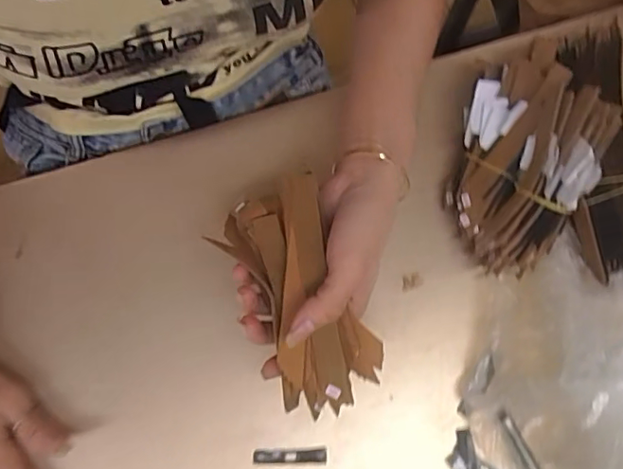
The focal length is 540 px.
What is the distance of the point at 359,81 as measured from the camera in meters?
0.394

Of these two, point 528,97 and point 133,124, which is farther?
point 133,124

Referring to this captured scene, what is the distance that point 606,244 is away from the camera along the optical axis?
399mm

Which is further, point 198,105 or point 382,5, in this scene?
point 198,105

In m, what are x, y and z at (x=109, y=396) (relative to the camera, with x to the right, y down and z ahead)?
(-0.149, 0.119, 0.401)

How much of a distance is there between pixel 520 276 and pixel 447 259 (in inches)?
2.19

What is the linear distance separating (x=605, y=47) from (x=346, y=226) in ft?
0.911

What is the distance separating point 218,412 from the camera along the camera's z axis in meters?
0.403

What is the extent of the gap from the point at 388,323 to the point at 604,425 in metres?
0.159

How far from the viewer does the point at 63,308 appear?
16.45 inches

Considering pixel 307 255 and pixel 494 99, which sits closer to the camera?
pixel 307 255

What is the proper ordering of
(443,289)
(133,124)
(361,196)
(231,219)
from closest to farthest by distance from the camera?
(361,196) < (231,219) < (443,289) < (133,124)

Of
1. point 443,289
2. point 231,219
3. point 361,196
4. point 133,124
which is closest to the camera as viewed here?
point 361,196

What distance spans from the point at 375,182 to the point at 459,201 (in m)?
0.101

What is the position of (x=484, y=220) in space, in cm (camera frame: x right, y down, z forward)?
(12.9, -1.1, 39.8)

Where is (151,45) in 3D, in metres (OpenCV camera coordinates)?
(-0.087, -0.103, 0.301)

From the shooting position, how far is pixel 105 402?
1.310 ft

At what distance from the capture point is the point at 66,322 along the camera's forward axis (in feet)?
1.363

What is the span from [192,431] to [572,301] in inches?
11.40

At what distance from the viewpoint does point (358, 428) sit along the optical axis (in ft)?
1.300

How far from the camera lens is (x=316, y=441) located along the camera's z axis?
0.393 metres

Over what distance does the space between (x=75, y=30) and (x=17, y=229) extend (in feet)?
0.699

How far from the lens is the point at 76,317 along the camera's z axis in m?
0.417
